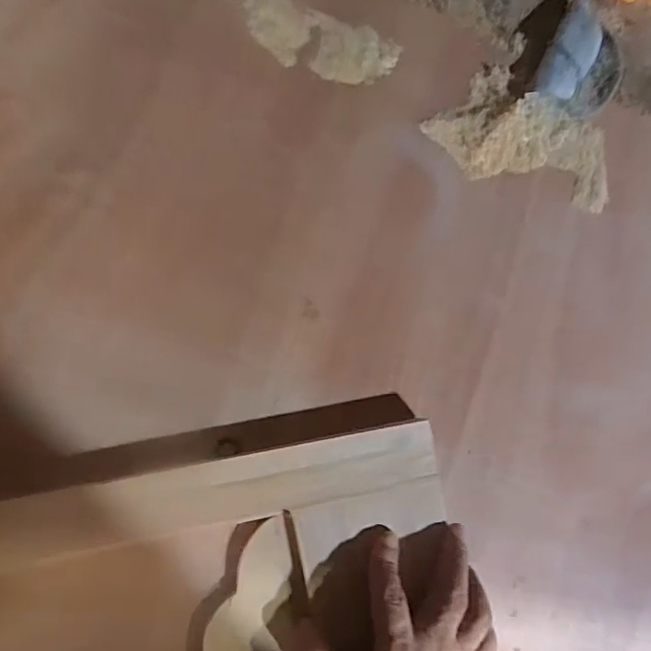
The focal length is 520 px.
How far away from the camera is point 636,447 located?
44.7 centimetres

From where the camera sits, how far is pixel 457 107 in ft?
1.52

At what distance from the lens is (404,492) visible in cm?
38.3

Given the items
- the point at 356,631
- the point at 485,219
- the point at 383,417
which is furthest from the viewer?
the point at 485,219

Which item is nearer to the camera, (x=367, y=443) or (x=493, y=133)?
(x=367, y=443)

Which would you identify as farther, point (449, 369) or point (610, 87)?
point (610, 87)

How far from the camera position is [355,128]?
1.421 ft

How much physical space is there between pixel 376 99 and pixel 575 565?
403 mm

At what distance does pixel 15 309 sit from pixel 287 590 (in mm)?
285

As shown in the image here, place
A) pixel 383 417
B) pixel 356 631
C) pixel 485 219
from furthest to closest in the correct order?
pixel 485 219 → pixel 383 417 → pixel 356 631

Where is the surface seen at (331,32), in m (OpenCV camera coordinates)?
(0.001, -0.217, 0.448)

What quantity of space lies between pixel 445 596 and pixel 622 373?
239 mm

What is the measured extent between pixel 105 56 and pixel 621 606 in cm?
59.1

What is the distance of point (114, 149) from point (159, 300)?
113 millimetres

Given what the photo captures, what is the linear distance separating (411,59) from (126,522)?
41.9 cm

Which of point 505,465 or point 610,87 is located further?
point 610,87

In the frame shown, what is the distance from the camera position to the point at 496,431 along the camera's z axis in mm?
427

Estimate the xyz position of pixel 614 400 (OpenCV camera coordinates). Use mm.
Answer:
(232, 66, 449)

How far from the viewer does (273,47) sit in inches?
17.09

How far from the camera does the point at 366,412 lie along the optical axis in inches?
15.98

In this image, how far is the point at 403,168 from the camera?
0.44 metres

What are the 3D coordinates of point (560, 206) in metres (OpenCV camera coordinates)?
(0.187, -0.089, 0.474)

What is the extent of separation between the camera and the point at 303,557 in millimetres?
357
